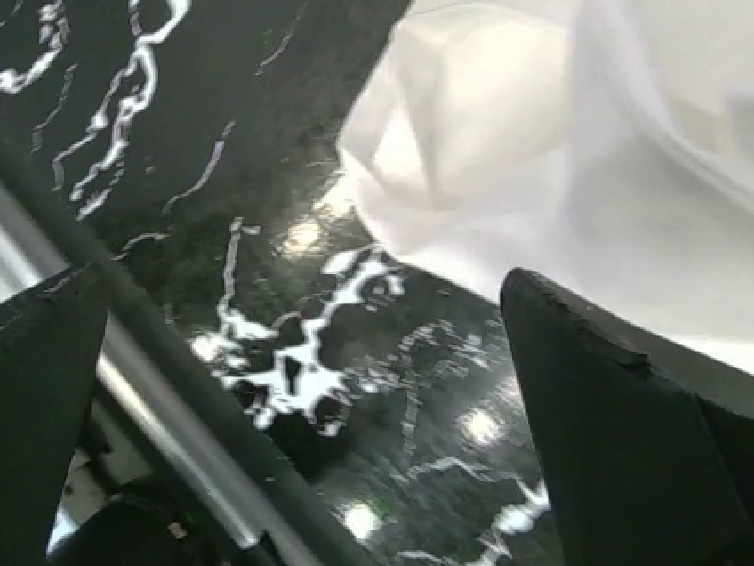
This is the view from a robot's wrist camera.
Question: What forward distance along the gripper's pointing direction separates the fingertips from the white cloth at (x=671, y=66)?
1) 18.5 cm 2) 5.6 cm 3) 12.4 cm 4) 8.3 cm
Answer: 4) 8.3 cm

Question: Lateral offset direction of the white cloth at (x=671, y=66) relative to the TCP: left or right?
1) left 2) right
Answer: 2) right

